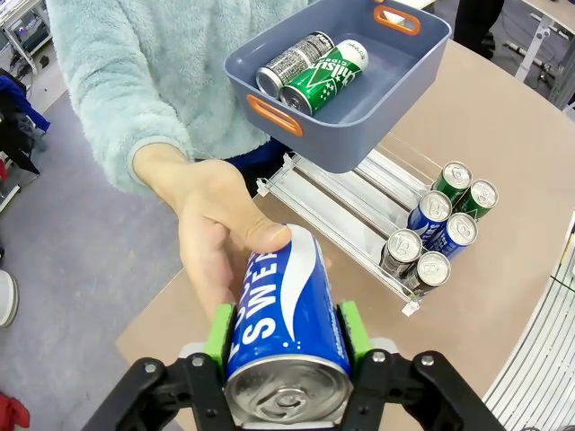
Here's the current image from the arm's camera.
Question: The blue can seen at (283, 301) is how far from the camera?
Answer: 126 millimetres.

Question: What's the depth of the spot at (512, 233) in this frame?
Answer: 556 millimetres.

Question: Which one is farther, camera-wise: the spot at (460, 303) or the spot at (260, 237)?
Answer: The spot at (460, 303).

